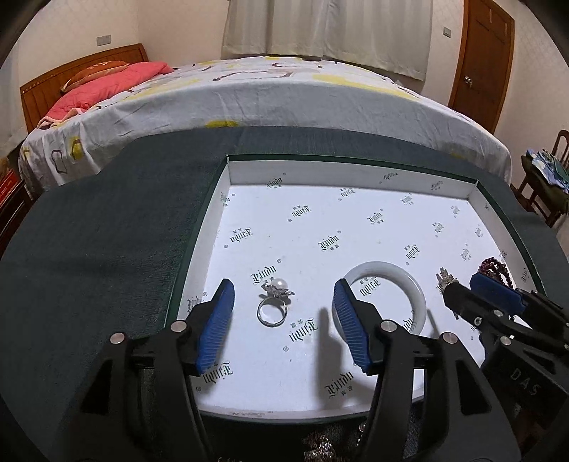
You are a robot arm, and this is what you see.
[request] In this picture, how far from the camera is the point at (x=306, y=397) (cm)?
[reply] 9.7 centimeters
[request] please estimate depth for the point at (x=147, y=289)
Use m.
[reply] 0.140 meters
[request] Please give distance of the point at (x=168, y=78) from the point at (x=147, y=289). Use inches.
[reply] 40.8 inches
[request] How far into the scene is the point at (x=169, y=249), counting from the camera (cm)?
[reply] 16.6 centimeters
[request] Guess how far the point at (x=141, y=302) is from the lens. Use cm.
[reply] 13.2 centimeters
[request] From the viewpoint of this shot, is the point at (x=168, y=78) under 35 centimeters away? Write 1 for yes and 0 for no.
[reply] 0
